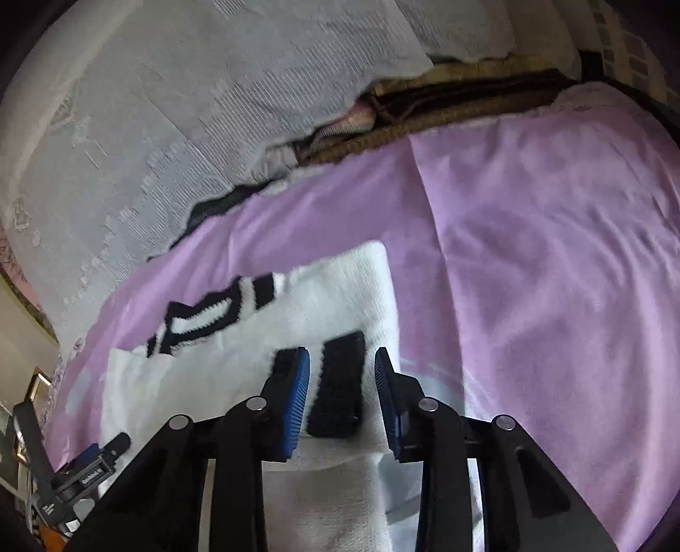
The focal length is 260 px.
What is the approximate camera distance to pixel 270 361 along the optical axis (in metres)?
0.159

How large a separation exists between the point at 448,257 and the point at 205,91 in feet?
1.648

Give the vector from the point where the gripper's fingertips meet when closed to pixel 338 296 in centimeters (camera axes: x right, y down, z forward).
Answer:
(-0.3, -3.2, 3.9)

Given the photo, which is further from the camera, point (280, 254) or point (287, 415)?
point (280, 254)

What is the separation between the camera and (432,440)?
63 millimetres

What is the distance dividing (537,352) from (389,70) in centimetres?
42.8

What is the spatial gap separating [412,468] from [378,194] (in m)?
0.229

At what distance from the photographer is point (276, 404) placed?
8.0 cm

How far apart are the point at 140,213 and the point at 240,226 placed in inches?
15.65

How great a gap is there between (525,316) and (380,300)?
0.088 meters

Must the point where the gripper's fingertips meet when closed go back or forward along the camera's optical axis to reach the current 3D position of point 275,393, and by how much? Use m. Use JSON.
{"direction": "back", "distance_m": 0.043}

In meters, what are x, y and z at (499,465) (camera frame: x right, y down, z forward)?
(0.043, 0.048, 0.050)

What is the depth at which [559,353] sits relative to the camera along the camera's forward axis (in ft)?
0.315

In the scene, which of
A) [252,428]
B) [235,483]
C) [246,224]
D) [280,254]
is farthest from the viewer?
[246,224]

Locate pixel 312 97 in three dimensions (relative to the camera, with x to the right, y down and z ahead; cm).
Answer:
(-4.9, -32.2, 35.1)

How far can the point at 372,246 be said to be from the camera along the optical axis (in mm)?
183

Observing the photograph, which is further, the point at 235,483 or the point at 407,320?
the point at 407,320

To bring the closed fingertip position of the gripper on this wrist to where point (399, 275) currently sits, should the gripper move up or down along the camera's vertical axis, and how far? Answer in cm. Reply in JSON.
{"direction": "up", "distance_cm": 4.6}

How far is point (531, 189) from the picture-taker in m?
0.167

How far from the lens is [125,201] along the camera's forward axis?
0.443 m

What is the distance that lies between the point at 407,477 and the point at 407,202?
0.688ft

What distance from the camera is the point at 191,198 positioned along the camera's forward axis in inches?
19.15

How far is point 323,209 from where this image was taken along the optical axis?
0.269 metres

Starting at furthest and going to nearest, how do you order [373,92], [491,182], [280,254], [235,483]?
[373,92], [280,254], [491,182], [235,483]

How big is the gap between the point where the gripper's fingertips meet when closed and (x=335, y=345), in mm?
15

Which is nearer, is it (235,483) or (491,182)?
(235,483)

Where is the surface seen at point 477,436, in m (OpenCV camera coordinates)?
(0.043, 0.046, 0.065)
